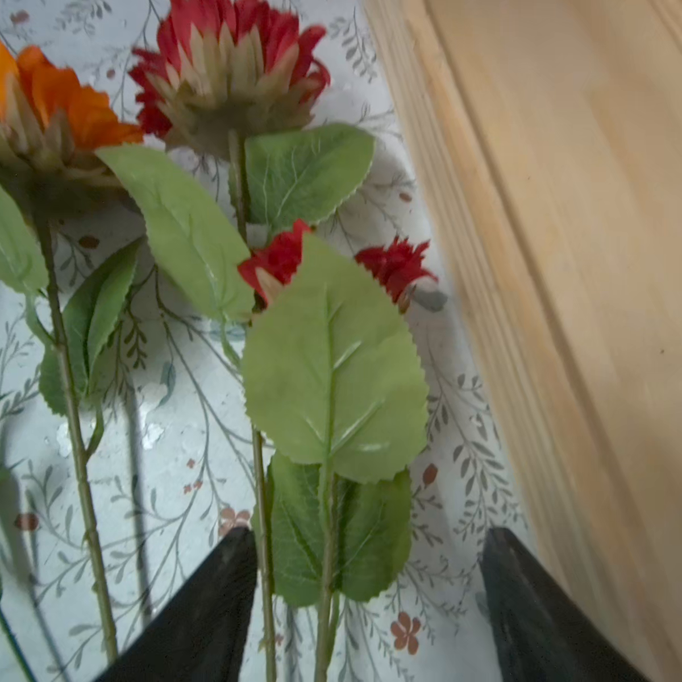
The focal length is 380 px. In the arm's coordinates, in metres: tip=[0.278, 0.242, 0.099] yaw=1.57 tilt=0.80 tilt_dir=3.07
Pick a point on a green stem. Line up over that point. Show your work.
Green stem: at (60, 346)
Going straight down, the gripper lands at: (358, 522)
Error right in the picture ≈ -0.131 m
Error up in the picture ≈ 0.065 m
Picture right, in the arm's axes = (cos(yaw), sin(yaw)) = (cos(1.57), sin(1.57)) = (0.001, 1.000)
Picture up, in the arm's axes = (-sin(yaw), cos(yaw)) = (-1.000, 0.001)
Move = error right × picture right + error up × picture up = -0.131 × (0.001, 1.000) + 0.065 × (-1.000, 0.001) = (-0.065, -0.131) m
New position = tip + move = (0.278, 0.242) + (-0.065, -0.131) = (0.213, 0.111) m
Distance to move = √((-0.065)² + (-0.131)²) = 0.146 m
Lined up before moving (within 0.02 m)? 0.146 ≥ 0.02, so no
